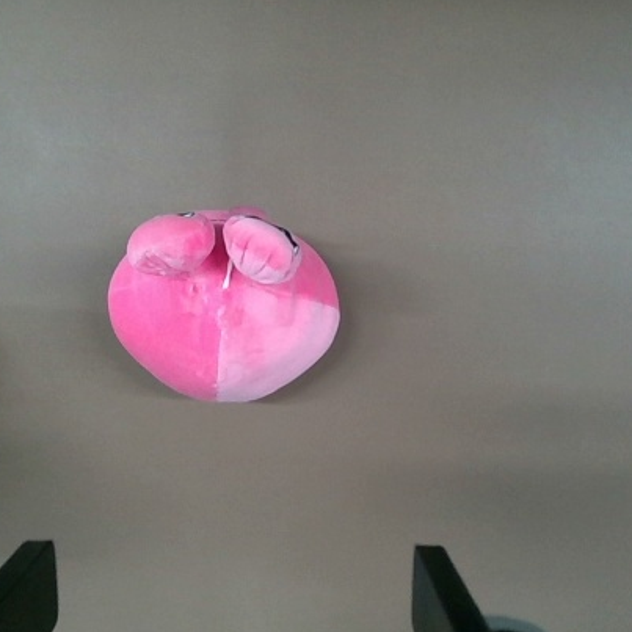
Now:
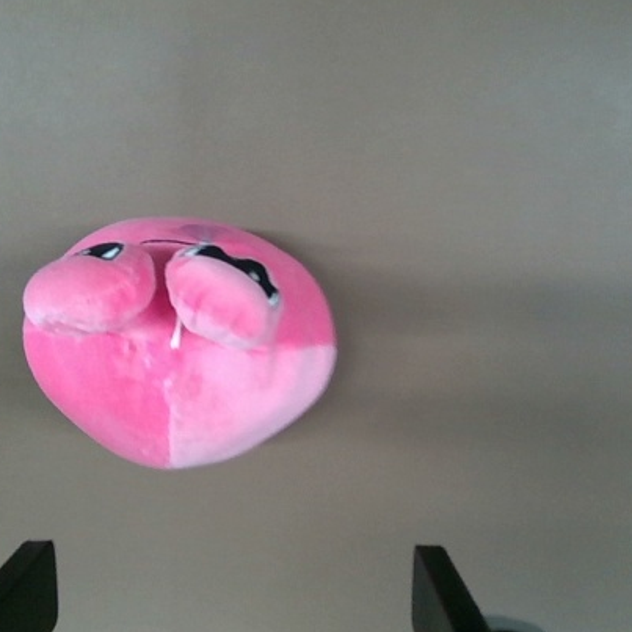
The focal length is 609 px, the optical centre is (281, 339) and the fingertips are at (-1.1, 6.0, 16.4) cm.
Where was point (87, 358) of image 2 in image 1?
[161, 301]
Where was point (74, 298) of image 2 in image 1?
[166, 238]
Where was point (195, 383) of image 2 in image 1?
[239, 314]
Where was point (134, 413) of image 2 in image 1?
[193, 340]
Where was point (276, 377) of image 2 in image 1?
[296, 318]
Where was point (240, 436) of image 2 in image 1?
[268, 368]
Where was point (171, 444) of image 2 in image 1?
[219, 363]
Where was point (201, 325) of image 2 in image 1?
[247, 262]
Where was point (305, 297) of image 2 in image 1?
[317, 266]
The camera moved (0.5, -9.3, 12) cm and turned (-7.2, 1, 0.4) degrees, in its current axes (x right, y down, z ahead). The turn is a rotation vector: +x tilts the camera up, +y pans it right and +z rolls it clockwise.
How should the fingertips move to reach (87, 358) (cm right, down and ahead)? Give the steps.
In image 1: (161, 301)
Lens distortion: small
With the camera's turn undone = (161, 301) rotated by (7.2, -1, -0.4) degrees = (147, 224)
Parallax in y = 224 - 358 = -134 px
Pixels from centre = 224 - 339 = -115 px
Depth = (focal length · move down - pixels from centre · move ahead) / parallax = (609 · (-9.3) - (-115) · 12) / (-134) = (-5663.7 - (-1380)) / (-134) = -4283.7 / (-134) = 32.0 cm
Right of the camera = (x - centre x) · depth / focal length = (87 - 281) · 32.0 / 609 = -10.2 cm
Down from the camera = (y - centre y) · depth / focal length = (358 - 339) · 32.0 / 609 = 1.0 cm
From the fingertips = (right, down, depth) - fingertips = (-10.2, 1.0, 32.0) - (-1.1, 6.0, 16.4) = (-9.1, -5.0, 15.6) cm
Would closing now pinch that exact spot? no
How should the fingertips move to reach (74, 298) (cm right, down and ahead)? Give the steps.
In image 1: (166, 238)
Lens distortion: small
With the camera's turn undone = (166, 238) rotated by (7.2, -1, -0.4) degrees = (150, 158)
Parallax in y = 158 - 298 = -140 px
Pixels from centre = 158 - 339 = -181 px
Depth = (focal length · move down - pixels from centre · move ahead) / parallax = (609 · (-9.3) - (-181) · 12) / (-140) = (-5663.7 - (-2172)) / (-140) = -3491.7 / (-140) = 24.9 cm
Right of the camera = (x - centre x) · depth / focal length = (74 - 281) · 24.9 / 609 = -8.5 cm
Down from the camera = (y - centre y) · depth / focal length = (298 - 339) · 24.9 / 609 = -1.7 cm
From the fingertips = (right, down, depth) - fingertips = (-8.5, -1.7, 24.9) - (-1.1, 6.0, 16.4) = (-7.4, -7.7, 8.5) cm
Would closing now pinch that exact spot? no
